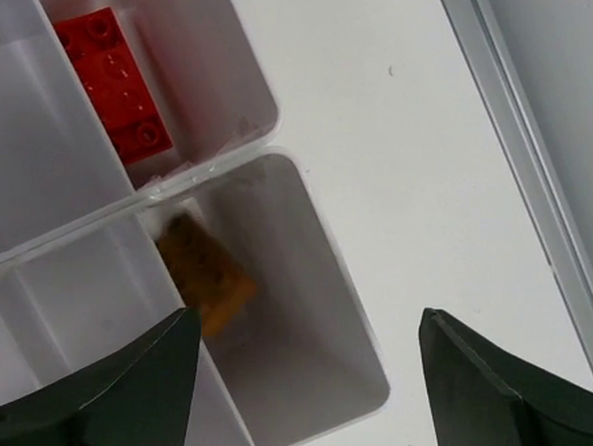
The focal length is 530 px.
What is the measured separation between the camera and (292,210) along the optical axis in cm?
18.3

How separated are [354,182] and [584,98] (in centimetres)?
18.4

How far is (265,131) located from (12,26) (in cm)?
14.6

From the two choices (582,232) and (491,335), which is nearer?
(491,335)

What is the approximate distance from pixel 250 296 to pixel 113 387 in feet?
0.606

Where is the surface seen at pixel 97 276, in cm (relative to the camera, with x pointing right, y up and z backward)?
(-9.8, -2.7, -26.3)

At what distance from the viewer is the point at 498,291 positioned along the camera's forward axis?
36.6 cm

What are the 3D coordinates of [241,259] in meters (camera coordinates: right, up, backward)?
(-0.028, -0.019, -0.273)

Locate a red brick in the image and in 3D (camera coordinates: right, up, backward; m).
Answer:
(115, 93), at (-0.076, 0.055, -0.228)

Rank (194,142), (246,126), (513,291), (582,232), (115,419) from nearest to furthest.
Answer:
(115,419) → (246,126) → (194,142) → (513,291) → (582,232)

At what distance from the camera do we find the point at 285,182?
0.573ft

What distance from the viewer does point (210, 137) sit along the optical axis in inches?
8.97

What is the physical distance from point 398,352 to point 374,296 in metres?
0.042

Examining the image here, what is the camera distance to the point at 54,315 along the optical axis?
0.255 m

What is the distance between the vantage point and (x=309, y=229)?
0.178m

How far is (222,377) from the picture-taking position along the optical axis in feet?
0.849

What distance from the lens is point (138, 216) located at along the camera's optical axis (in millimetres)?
169

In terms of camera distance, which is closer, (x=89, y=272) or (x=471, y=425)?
(x=471, y=425)
